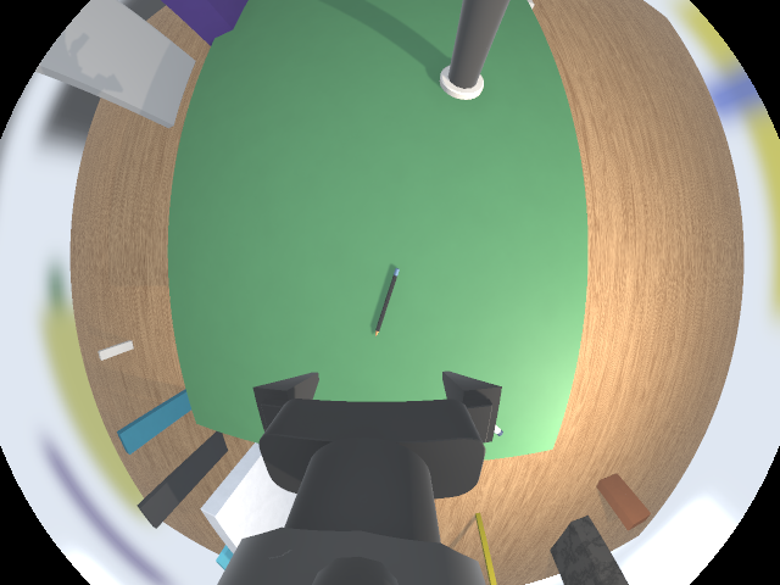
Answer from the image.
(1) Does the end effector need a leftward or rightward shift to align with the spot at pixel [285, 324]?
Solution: left
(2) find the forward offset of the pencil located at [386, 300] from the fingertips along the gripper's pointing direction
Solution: about 300 mm
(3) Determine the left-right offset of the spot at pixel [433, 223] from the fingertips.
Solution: 79 mm to the right
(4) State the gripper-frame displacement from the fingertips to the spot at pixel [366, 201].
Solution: 40 mm to the left, 176 mm up and 312 mm forward
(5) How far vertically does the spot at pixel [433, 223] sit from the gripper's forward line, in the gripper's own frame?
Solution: 136 mm up
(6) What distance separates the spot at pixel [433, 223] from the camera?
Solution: about 443 mm
